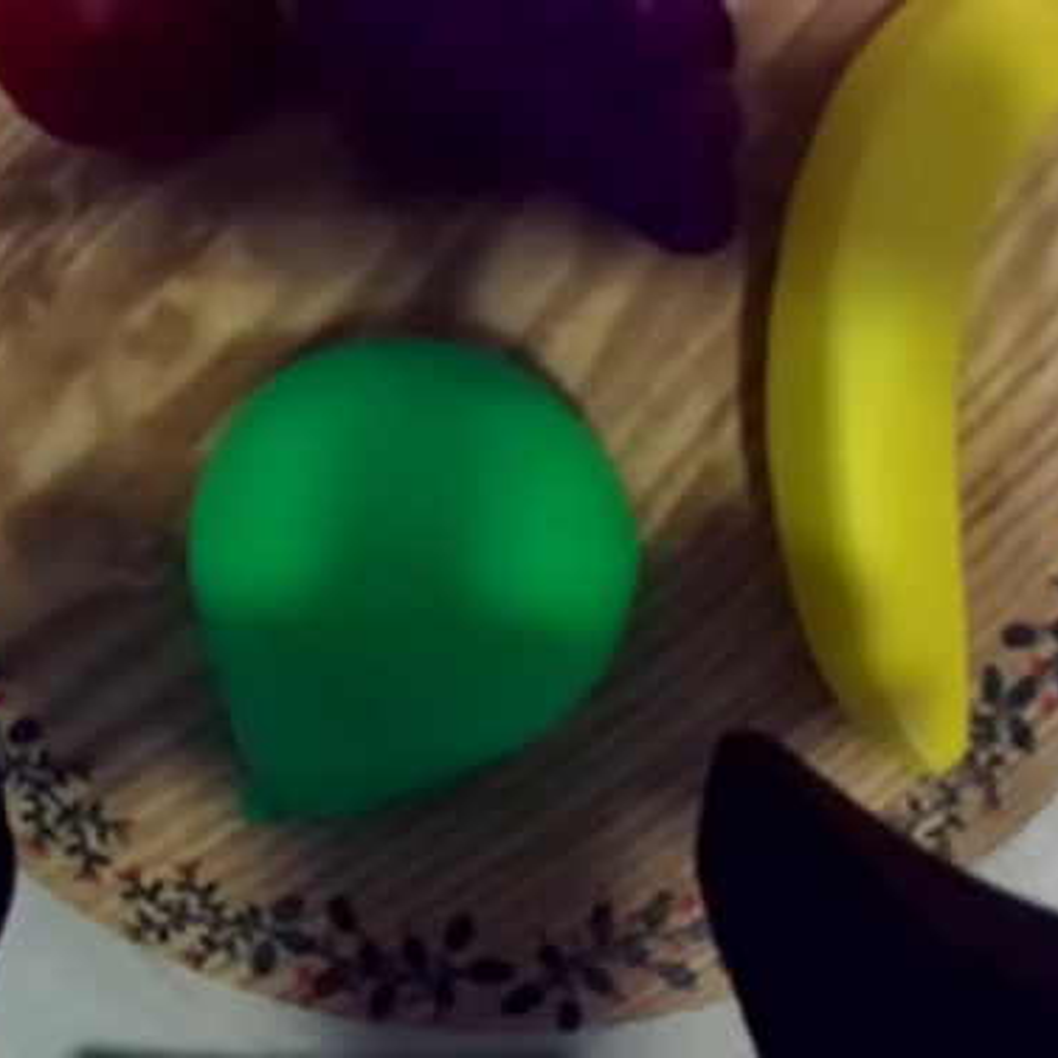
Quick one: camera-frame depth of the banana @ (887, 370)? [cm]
Approximately 14.8 centimeters.
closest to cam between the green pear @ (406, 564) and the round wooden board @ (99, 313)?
The green pear.
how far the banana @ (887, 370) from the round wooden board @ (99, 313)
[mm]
Approximately 134 millimeters.
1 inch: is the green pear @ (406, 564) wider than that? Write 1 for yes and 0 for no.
1
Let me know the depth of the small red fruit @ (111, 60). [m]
Approximately 0.150 meters.
